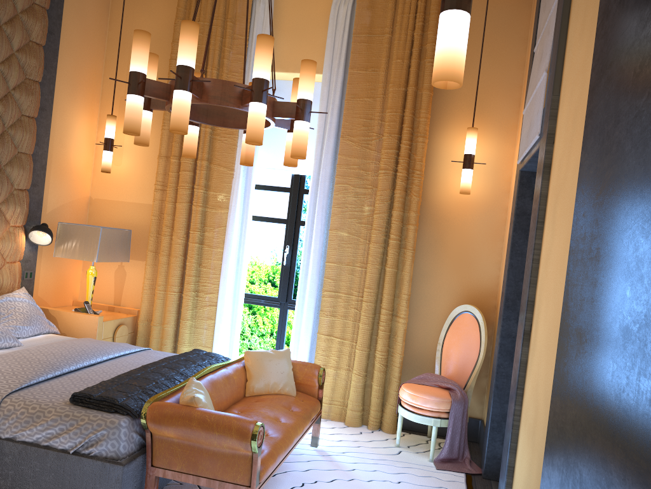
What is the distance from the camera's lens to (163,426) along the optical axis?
2.76m

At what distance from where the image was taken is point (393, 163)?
15.3 ft

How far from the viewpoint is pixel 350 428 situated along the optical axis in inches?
184

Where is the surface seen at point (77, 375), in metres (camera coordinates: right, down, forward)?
(-1.48, 0.71, 3.36)

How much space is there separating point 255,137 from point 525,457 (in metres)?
1.98

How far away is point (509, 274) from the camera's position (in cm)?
391

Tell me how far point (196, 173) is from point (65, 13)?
69.1 inches

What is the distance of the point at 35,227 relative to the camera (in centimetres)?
459

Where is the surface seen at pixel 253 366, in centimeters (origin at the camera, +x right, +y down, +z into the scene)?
(-50, 77, 397)

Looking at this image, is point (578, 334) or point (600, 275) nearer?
point (600, 275)

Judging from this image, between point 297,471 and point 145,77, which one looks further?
point 297,471

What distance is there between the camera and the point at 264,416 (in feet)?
11.3

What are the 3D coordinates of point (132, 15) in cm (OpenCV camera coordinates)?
(-185, -231, 542)

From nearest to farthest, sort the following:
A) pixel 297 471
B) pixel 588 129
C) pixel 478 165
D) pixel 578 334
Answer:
pixel 578 334 < pixel 588 129 < pixel 297 471 < pixel 478 165

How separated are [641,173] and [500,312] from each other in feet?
11.3

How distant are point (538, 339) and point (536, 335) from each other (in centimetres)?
5

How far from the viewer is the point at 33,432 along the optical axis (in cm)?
279

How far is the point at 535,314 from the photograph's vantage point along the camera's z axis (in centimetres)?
280

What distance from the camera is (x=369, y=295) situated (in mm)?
4694

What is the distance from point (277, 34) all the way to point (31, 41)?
203 cm

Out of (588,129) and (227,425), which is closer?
(588,129)

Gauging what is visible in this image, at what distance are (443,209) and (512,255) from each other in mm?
1018

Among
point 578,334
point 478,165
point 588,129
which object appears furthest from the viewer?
point 478,165
